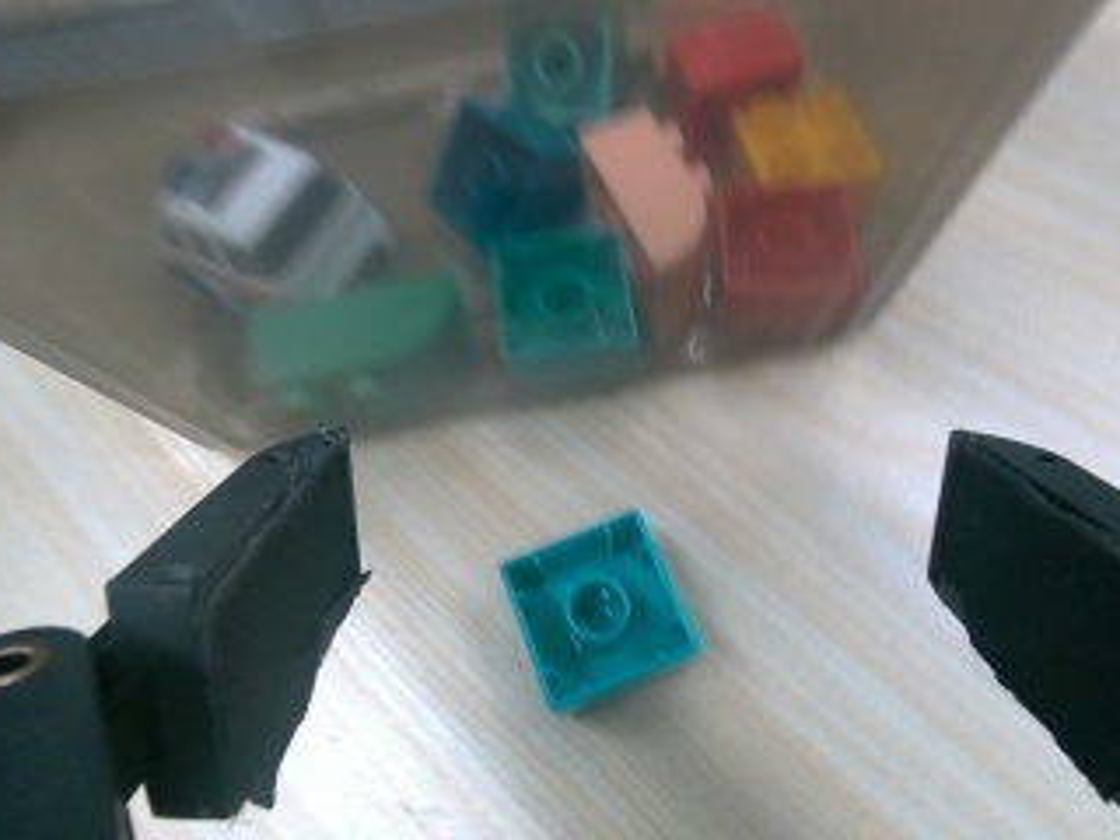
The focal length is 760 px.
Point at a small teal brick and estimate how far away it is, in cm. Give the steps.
Position in the image: (568, 82)
Edge pixels: (509, 63), (614, 63)
Size in the image = 614 − 509 = 105 px
Physical size ≈ 1.3 cm
Depth = focal length × physical size / size in the image = 760 × 1.3 / 105 = 9.4 cm
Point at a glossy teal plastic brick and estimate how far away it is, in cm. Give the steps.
Position in the image: (600, 607)
Edge pixels: (526, 641), (669, 584)
Size in the image = √((669 − 526)² + (641 − 584)²) = 154 px
Physical size ≈ 3.2 cm
Depth = focal length × physical size / size in the image = 760 × 3.2 / 154 = 15.8 cm
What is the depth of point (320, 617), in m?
0.09
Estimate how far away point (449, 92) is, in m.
0.09
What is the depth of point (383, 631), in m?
0.18
